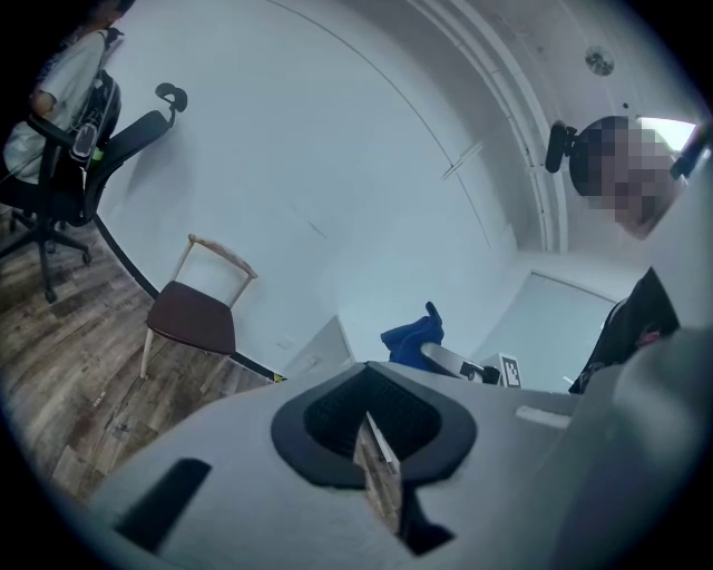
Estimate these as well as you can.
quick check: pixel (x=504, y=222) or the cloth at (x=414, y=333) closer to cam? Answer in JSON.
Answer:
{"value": "cloth at (x=414, y=333)"}
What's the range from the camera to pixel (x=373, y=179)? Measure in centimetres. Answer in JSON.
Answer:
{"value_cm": 93.7}
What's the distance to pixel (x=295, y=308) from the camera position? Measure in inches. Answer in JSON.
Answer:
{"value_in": 40.6}
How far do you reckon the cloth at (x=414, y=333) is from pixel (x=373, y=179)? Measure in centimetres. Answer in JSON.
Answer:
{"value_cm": 101.2}
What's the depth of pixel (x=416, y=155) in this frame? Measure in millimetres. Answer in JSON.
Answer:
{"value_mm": 958}
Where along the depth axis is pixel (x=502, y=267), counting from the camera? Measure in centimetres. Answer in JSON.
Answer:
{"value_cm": 153.7}
